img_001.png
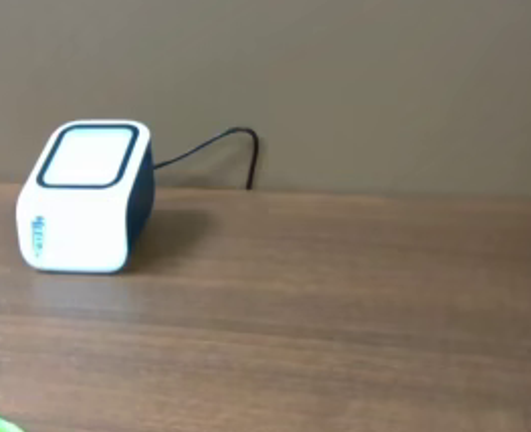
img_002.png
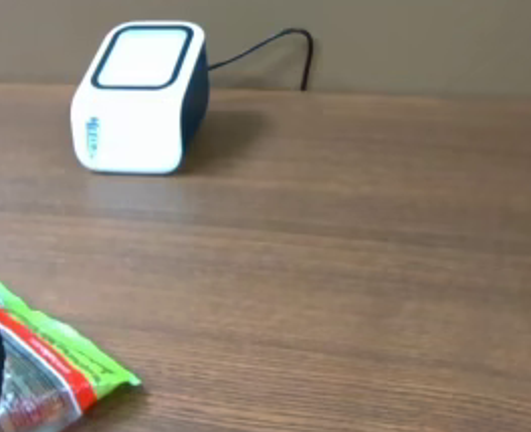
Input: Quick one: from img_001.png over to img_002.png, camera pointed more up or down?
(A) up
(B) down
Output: (B)
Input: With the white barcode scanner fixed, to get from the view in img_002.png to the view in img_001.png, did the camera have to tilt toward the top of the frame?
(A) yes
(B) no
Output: (A)
